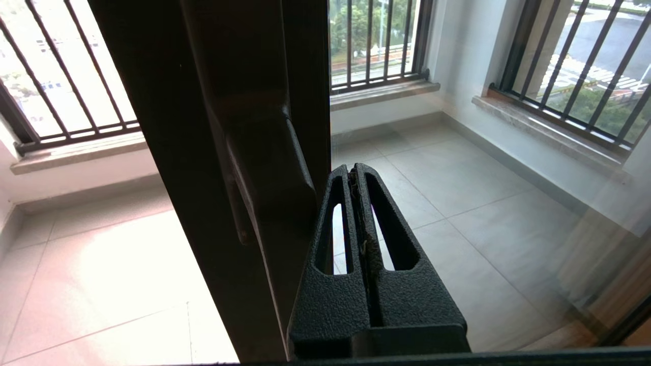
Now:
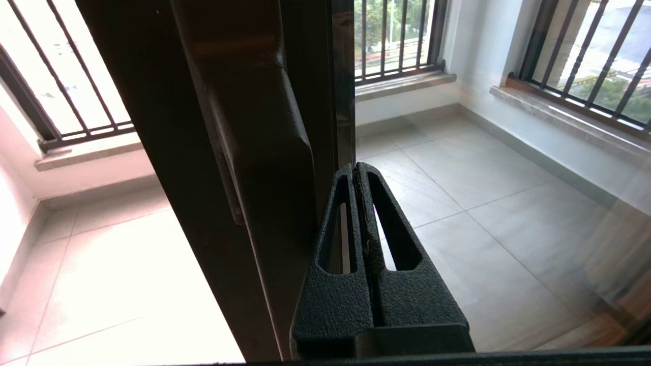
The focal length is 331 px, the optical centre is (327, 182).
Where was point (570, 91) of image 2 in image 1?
[548, 103]
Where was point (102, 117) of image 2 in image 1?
[83, 121]
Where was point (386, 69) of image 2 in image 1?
[371, 77]
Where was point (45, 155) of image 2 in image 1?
[22, 159]
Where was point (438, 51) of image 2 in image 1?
[422, 60]
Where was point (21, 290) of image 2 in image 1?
out of view
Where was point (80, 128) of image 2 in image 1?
[60, 131]
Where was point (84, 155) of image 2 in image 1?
[63, 158]
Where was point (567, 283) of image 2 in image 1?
[541, 291]
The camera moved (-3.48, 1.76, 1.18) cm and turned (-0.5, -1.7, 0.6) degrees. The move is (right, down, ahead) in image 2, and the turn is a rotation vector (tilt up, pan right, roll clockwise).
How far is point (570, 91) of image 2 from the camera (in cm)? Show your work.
Match in image 1: (548, 103)
Lens distortion: small
Corrected for the turn = (548, 103) rotated by (0.5, 1.7, -0.6) degrees = (562, 96)
Disparity in x = 562 - 570 = -8 px, too small to triangulate
Depth by eye: about 155.0 cm
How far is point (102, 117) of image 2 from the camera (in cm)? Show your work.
Match in image 1: (83, 121)
Lens distortion: small
Corrected for the turn = (83, 121) rotated by (0.5, 1.7, -0.6) degrees = (97, 122)
Disparity in x = 97 - 102 = -5 px, too small to triangulate
Depth by eye: about 157.0 cm
